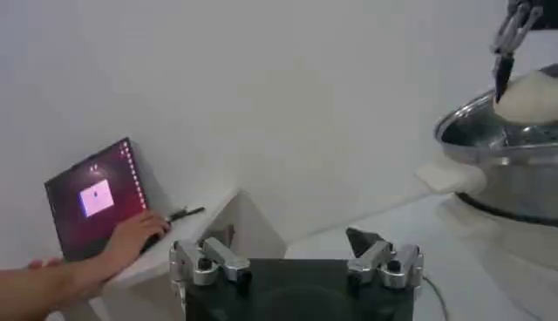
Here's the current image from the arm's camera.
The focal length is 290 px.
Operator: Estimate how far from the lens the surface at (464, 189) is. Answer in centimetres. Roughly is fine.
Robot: Maybe 29 cm.
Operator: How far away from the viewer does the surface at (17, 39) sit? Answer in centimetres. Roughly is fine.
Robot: It's roughly 86 cm from the lens.
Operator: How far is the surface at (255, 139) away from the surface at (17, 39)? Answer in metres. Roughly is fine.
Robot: It comes to 0.80 m.
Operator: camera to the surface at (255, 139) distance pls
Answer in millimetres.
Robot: 746 mm, roughly.
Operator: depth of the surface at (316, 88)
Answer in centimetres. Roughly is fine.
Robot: It's roughly 68 cm from the lens.
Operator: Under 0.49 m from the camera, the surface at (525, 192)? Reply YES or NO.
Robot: YES
